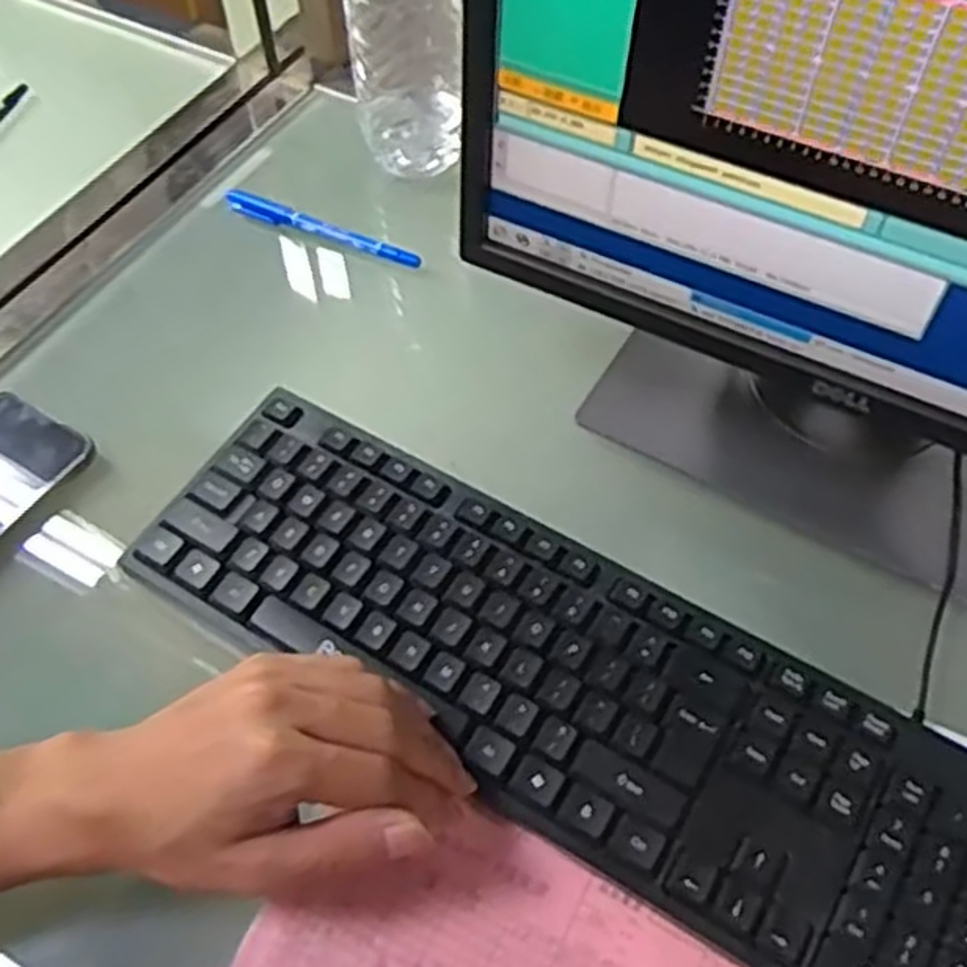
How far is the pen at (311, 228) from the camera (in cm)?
62.1
